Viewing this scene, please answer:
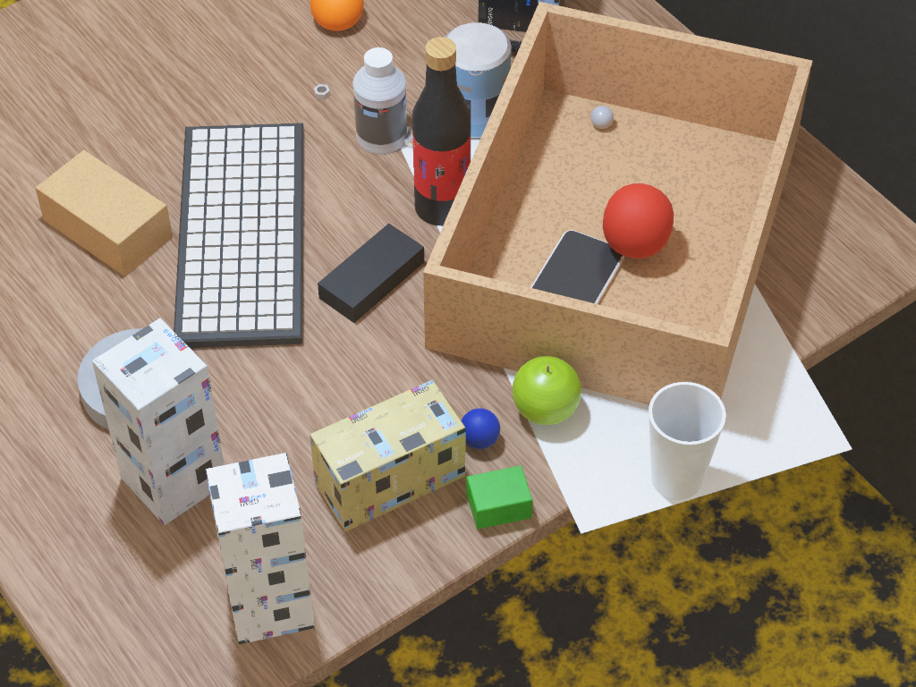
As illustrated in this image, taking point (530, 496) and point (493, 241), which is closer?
point (530, 496)

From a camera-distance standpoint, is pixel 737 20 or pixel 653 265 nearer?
pixel 653 265

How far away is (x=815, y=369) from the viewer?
2707 millimetres

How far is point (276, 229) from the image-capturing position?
2.04 m

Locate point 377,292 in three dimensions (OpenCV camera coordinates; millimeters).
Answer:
(-82, -53, 1986)

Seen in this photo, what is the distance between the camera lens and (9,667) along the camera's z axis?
8.388 ft

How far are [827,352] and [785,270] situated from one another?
102mm

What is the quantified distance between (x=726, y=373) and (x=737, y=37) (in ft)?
2.32

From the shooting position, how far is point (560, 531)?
268.5 centimetres

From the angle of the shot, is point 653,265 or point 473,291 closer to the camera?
point 473,291

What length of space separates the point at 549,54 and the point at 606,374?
424 millimetres

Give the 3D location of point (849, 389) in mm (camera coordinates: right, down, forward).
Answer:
(537, 63, 2657)

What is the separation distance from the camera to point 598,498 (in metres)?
1.85

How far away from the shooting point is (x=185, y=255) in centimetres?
202.0

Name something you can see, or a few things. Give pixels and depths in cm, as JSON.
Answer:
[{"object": "box", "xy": [104, 212], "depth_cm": 200.5}, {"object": "bottle", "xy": [440, 135], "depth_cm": 195.2}]

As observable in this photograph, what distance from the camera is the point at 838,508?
2.71 m

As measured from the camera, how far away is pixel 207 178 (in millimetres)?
2086

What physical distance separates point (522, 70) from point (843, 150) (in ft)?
1.80
